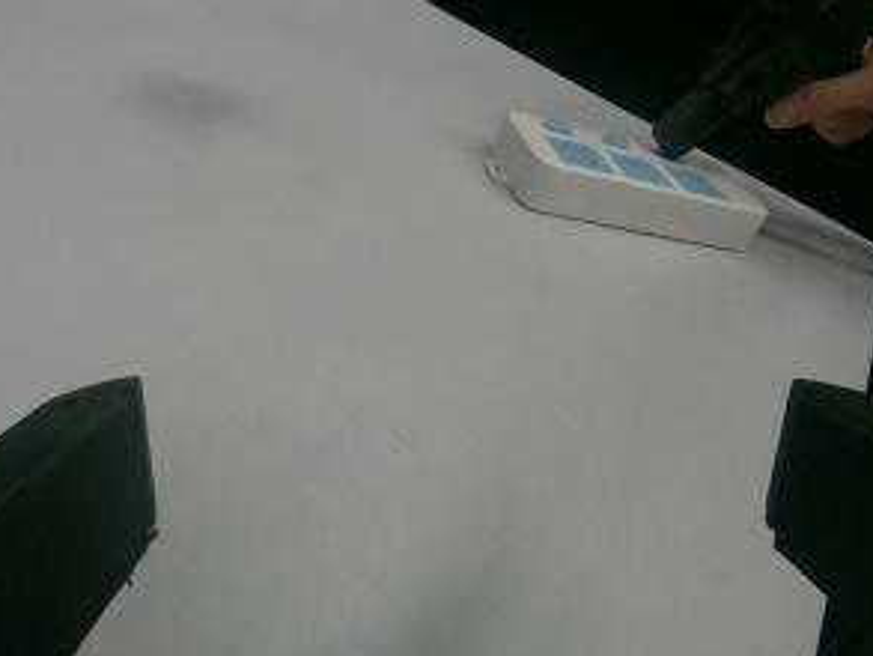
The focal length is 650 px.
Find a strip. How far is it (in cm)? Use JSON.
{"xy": [624, 180], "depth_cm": 35.5}
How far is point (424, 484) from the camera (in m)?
0.20
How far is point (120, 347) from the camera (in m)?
0.20
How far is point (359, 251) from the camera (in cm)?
27.5
